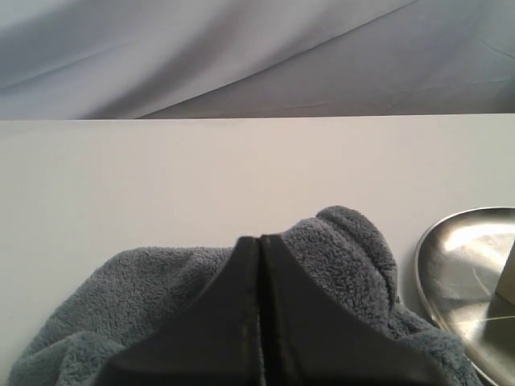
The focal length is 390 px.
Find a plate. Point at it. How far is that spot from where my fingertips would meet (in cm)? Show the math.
Where the fingertips would meet: at (261, 280), depth ≈ 12.0 cm
Plate: at (462, 252), depth ≈ 37.8 cm
Ahead = object depth − fingertip depth = 37.8 − 12.0 = 25.8 cm
Right of the fingertips ≈ 19.4 cm
Down from the fingertips ≈ 4.2 cm
Straight-line distance = √(ahead² + right² + down²) = √(25.8² + 19.4² + 4.2²) = 32.6 cm
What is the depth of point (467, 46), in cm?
104.7
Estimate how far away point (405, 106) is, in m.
1.131
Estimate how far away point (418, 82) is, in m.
1.097
